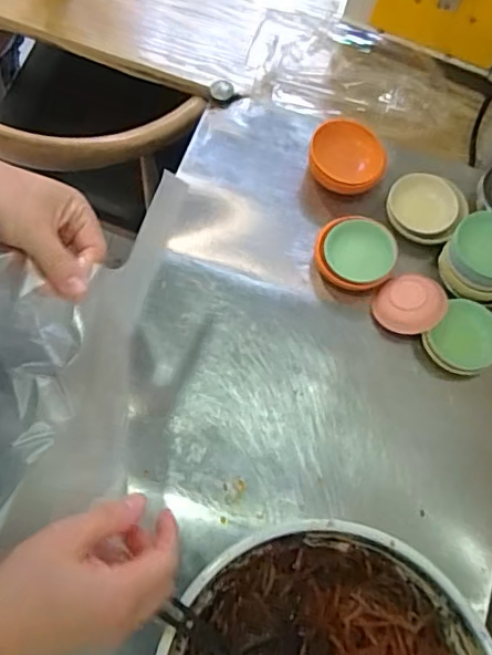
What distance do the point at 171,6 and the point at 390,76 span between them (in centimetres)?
35.7

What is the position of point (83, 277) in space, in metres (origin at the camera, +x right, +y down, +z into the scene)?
(-0.114, -0.035, 0.438)

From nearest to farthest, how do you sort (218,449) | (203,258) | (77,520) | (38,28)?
(77,520) → (218,449) → (203,258) → (38,28)

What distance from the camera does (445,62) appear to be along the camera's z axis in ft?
2.984

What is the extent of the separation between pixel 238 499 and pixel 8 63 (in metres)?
1.359

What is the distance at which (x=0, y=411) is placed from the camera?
43.2cm

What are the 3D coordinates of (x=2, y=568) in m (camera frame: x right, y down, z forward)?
(-0.149, 0.146, 0.392)

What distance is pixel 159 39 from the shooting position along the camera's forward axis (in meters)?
0.937

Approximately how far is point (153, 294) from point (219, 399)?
5.98 inches

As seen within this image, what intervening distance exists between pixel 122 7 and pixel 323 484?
759 mm

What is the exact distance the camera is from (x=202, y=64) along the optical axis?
3.021 feet

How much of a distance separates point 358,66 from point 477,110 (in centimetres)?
18.8

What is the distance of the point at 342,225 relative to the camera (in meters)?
0.798

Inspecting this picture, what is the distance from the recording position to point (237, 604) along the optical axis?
642mm

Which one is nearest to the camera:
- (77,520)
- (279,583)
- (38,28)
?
(77,520)

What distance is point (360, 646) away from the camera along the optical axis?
0.613 meters

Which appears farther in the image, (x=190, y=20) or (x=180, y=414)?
(x=190, y=20)

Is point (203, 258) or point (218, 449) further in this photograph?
point (203, 258)

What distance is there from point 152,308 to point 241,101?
0.325 m

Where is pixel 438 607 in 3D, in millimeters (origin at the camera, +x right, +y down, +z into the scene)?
(175, 256, 633)

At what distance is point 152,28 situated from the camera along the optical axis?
0.943 metres

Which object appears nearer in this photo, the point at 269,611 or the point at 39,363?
the point at 39,363

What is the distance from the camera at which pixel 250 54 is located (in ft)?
2.954
